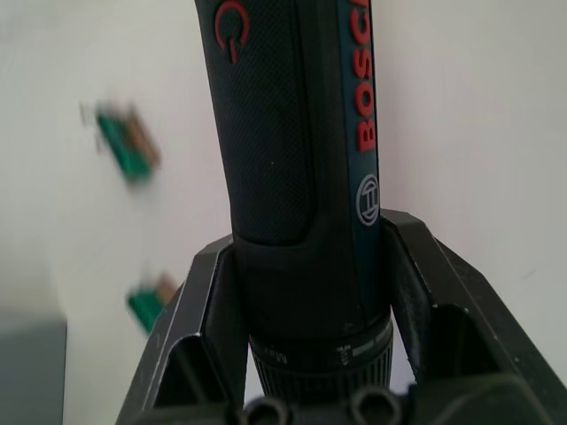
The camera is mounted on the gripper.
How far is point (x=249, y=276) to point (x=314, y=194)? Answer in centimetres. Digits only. 2.5
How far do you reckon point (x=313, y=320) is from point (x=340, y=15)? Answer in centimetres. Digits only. 6.0
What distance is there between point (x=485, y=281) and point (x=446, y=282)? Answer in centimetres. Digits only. 0.8
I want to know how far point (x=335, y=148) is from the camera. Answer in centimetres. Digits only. 6.5
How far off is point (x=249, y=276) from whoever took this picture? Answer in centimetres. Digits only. 7.8
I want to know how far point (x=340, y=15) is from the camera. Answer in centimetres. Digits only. 6.1
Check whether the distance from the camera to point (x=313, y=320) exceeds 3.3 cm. yes
